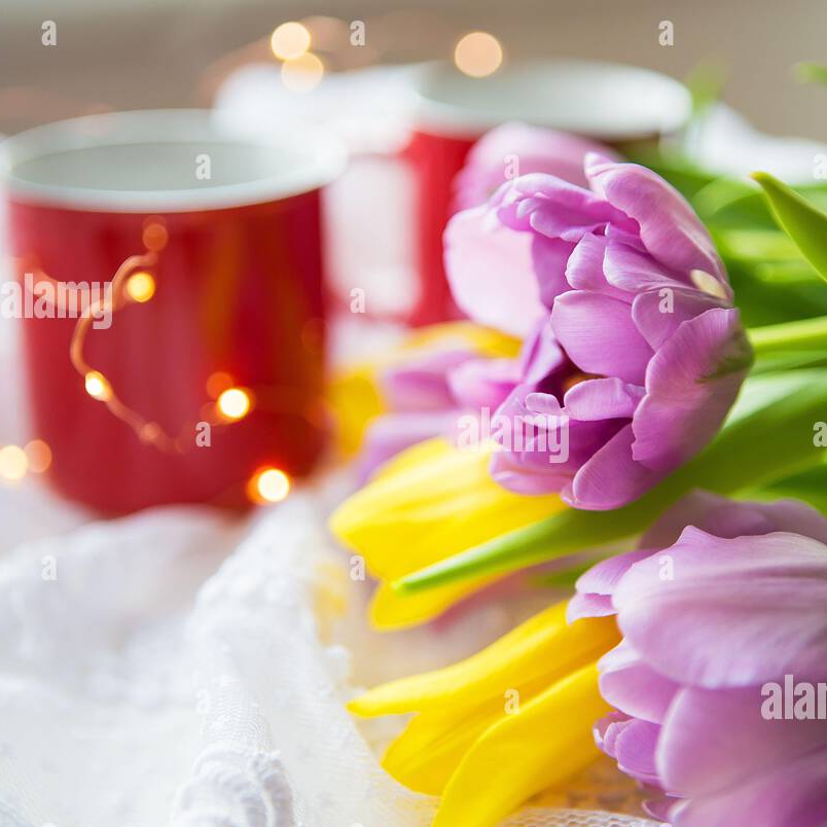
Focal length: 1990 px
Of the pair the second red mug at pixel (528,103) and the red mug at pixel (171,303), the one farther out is the second red mug.
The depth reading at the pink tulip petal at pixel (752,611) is 35.2 centimeters.
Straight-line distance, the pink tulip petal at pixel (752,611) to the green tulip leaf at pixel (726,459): 6.1 centimeters.
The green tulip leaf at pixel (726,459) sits 40.6 centimeters from the camera.
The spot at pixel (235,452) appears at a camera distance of 50.3 centimeters.
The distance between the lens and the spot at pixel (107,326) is 48.1 centimeters.
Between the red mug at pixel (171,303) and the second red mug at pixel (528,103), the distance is 17.4 centimeters.
